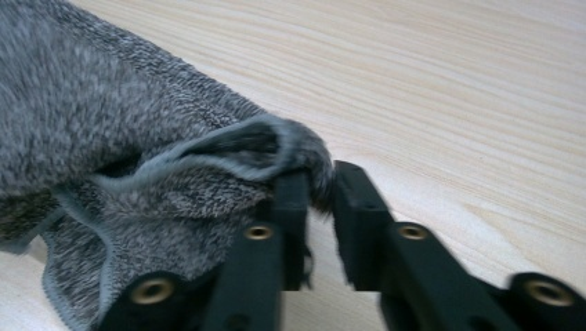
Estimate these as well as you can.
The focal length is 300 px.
So which is further, point (170, 301) or the cloth seen at (104, 117)? Return JSON. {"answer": "cloth seen at (104, 117)"}
Which of point (58, 258) and point (286, 160) is at the front, depth-wise? Return JSON. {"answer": "point (286, 160)"}
closer one? point (133, 275) / point (445, 108)
Return JSON. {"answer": "point (133, 275)"}
Camera-to-point (57, 162) range, in cm? Return JSON. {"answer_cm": 10.8}
